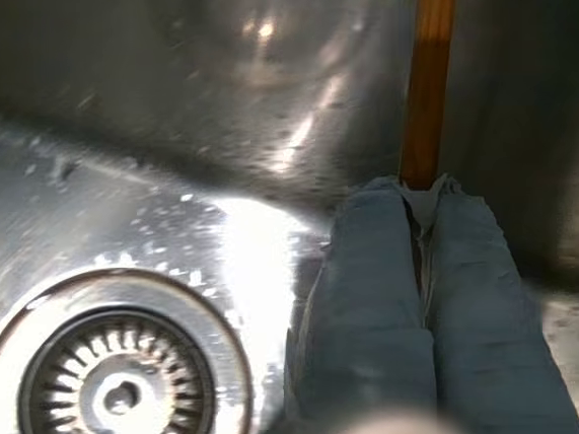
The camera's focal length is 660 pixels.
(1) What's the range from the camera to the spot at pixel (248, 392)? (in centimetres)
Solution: Approximately 29.6 cm.
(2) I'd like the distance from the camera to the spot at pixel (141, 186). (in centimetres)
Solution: Approximately 31.1 cm.
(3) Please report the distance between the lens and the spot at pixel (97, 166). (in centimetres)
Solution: The camera is 31.3 cm from the spot at pixel (97, 166).
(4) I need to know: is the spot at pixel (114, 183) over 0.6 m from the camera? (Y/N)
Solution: N
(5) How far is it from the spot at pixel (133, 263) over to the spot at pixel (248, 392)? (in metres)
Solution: approx 0.079 m
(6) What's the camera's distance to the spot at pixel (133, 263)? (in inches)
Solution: Approximately 12.0 in.
